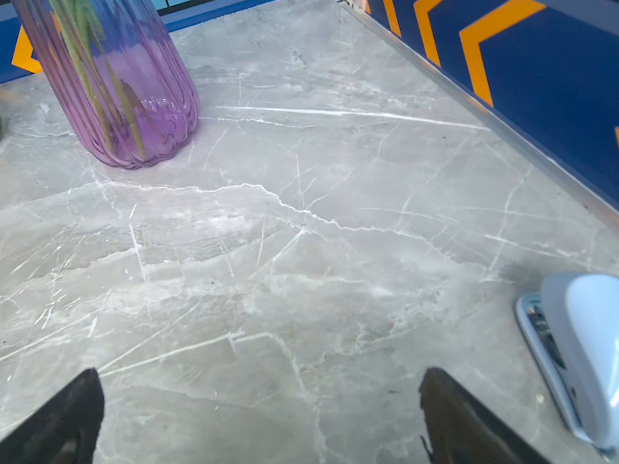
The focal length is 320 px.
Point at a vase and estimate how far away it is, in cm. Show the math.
Position in the image: (114, 69)
Edge pixels: (37, 58), (151, 1)
Span in pixels = √((151 - 37)² + (58 - 1)²) = 127 px
True span ≈ 8.9 cm
Distance from the camera = focal length · true span / span in pixels = 320 · 8.9 / 127 = 22.4 cm
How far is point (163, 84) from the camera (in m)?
0.260
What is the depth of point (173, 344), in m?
0.185
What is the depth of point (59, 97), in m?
0.248
